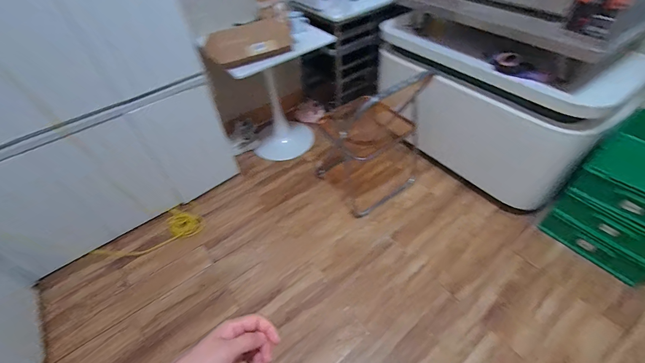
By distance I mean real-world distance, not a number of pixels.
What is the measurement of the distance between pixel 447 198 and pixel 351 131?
0.66m

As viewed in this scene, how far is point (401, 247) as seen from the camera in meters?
1.50

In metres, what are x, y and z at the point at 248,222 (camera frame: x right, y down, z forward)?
(-0.414, 0.228, 1.688)

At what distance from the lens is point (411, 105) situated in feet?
5.03

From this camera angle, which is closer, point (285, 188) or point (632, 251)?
point (632, 251)

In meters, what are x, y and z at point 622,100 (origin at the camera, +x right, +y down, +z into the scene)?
(1.134, -0.307, 1.141)

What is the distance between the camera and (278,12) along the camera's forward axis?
1.63 m

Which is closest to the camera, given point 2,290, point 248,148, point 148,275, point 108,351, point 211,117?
point 2,290

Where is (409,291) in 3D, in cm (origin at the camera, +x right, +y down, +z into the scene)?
(39.4, 49.3, 135.9)

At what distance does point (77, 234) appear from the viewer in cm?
149.3

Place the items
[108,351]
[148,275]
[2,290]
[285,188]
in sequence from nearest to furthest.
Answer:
1. [2,290]
2. [108,351]
3. [148,275]
4. [285,188]

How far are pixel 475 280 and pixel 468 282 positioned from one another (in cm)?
3.7

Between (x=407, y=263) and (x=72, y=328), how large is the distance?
1.52m

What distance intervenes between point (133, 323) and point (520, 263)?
1.80 metres

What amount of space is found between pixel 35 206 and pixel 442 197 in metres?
1.96

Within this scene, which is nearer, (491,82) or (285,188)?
(491,82)

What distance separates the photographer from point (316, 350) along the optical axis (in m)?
1.24

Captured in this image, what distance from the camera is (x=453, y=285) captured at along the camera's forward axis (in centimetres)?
136.8

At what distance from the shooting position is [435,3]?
147.5cm

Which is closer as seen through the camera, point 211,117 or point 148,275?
point 148,275

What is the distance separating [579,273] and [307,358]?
1.26 metres

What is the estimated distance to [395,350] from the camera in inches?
47.13

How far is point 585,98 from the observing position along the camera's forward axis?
119.9cm
